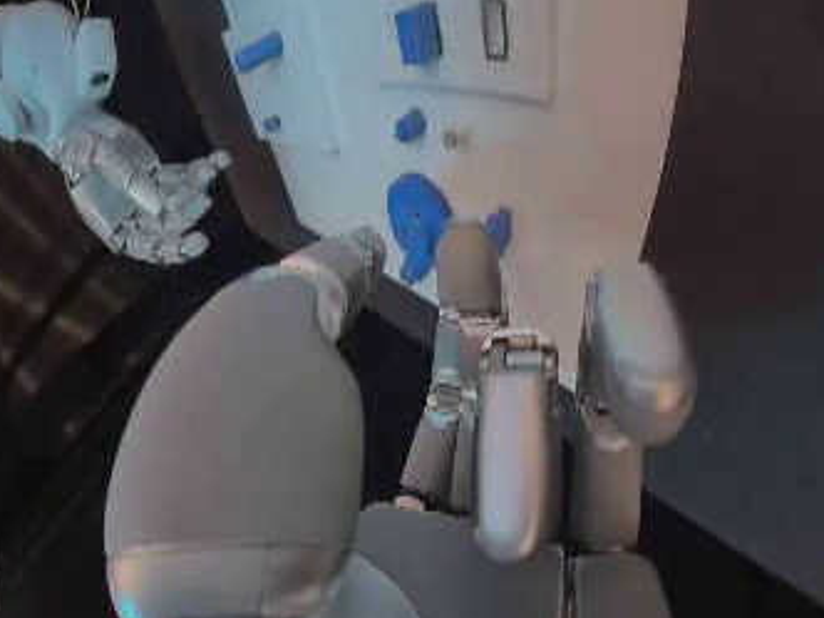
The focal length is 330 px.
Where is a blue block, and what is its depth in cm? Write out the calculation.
Location: (418, 33)
Edge pixels: (414, 6), (423, 62)
Apparent span = √((423 − 414)² + (62 − 6)²) = 57 px
True span ≈ 2.3 cm
Distance = focal length × true span ÷ apparent span = 330 × 2.3 ÷ 57 = 13.3 cm
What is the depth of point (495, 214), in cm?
19.0
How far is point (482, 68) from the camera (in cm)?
14.2
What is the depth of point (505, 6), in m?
0.116
